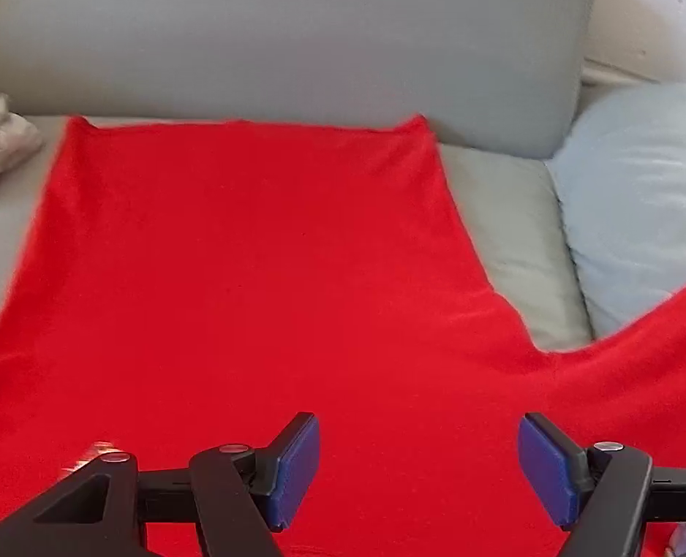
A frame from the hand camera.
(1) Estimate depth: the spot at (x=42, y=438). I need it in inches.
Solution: It's 10.1 in away.
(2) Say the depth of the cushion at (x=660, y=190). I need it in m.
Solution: 0.436 m or so.
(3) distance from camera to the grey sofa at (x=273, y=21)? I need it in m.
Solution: Estimated at 0.551 m.
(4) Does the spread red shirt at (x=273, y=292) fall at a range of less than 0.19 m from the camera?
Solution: Nope.
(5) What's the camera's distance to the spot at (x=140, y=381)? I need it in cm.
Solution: Its depth is about 30.3 cm.
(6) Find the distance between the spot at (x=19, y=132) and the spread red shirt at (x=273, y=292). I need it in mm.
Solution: About 334 mm, straight-line.
